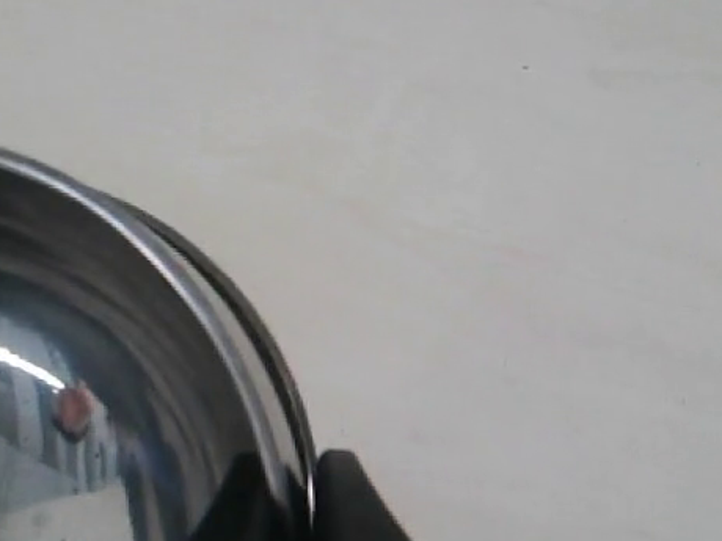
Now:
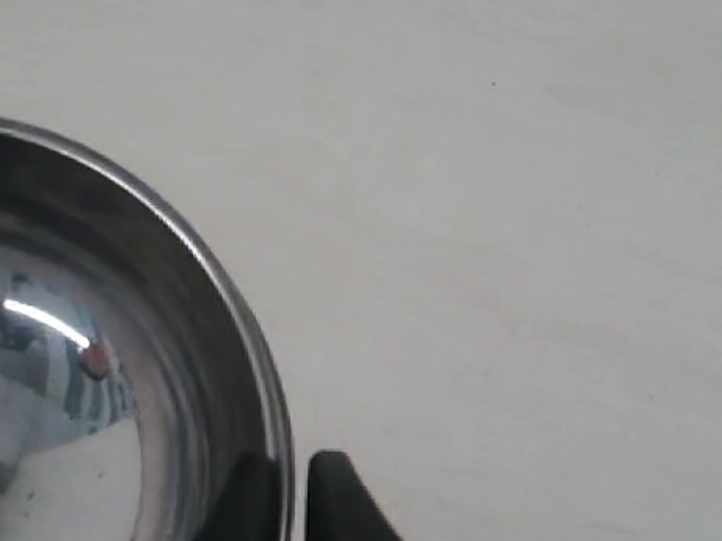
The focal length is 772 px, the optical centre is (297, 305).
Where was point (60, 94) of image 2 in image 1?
[27, 60]
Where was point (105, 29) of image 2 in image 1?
out of view
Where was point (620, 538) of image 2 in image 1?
[634, 533]
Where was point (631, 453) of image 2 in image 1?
[648, 445]
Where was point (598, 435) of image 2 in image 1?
[614, 426]
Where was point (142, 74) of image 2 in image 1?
[115, 33]
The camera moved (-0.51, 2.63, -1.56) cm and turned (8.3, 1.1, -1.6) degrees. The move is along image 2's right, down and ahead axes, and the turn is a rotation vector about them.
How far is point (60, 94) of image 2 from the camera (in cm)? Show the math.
Same point in image 1: (27, 60)
Lens distortion: small
Corrected for the turn = (27, 60) rotated by (-8.3, -1.1, 1.6) degrees = (25, 170)
Parallax in y = 170 − 94 = 76 px
Pixels from centre = 170 − 305 = -135 px
Depth = (focal length × move down − pixels from centre × move ahead) ÷ parallax = (772 × 2.63 − (-135) × (-1.56)) ÷ 76 = (2030.36 − 210.6) ÷ 76 = 1819.76 ÷ 76 = 23.9 cm
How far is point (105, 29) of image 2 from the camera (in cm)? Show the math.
Same point in image 1: out of view, so can't triangulate
Depth by eye ≈ 24.6 cm
